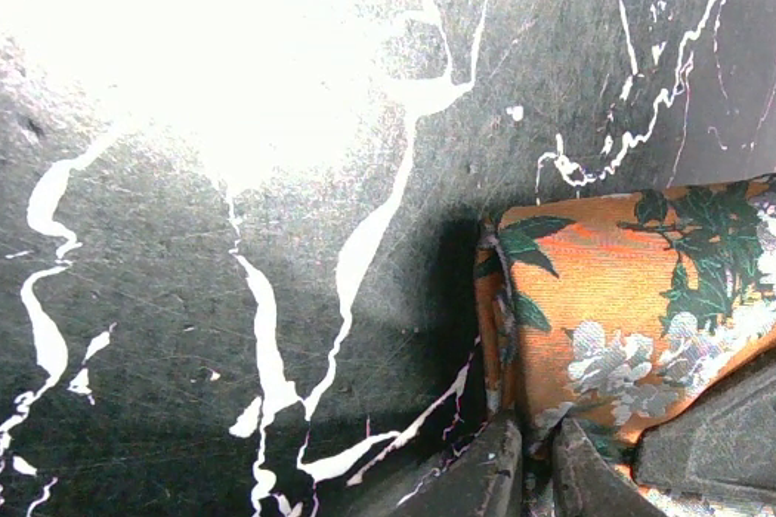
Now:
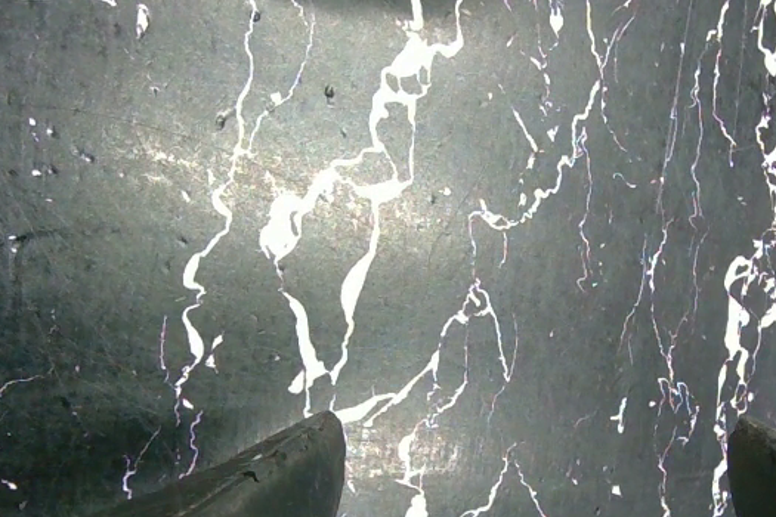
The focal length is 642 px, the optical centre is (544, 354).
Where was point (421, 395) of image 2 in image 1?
[436, 432]
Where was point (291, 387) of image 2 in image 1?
[236, 427]
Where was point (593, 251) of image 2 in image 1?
hidden
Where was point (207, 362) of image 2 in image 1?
[74, 385]
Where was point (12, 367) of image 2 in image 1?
out of view
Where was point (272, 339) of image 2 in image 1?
[209, 341]
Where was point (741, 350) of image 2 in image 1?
hidden
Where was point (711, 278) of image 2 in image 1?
hidden
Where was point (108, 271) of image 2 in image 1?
out of view
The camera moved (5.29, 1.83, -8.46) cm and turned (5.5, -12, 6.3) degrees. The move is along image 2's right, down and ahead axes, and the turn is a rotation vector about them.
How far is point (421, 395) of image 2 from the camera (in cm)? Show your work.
Same point in image 1: (436, 432)
Lens distortion: small
Without the rotation = (436, 432) rotated by (-5.5, 12, -6.3) degrees = (583, 498)
Shift in x = 583 - 421 = 162 px
Pixels from centre = 583 - 544 = 39 px
Depth = (focal length · move right - pixels from centre · move ahead) / shift = (642 · 5.29 - 39 · (-8.46)) / 162 = (3396.18 - (-329.94)) / 162 = 3726.12 / 162 = 23.0 cm
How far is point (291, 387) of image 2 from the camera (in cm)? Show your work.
Same point in image 1: (236, 427)
Lens distortion: small
Without the rotation = (236, 427) rotated by (-5.5, 12, -6.3) degrees = (397, 507)
Shift in y = 507 - 387 = 120 px
Pixels from centre = 507 - 354 = 153 px
Depth = (focal length · move down - pixels from centre · move ahead) / shift = (642 · 1.83 - 153 · (-8.46)) / 120 = (1174.86 - (-1294.38)) / 120 = 2469.24 / 120 = 20.6 cm
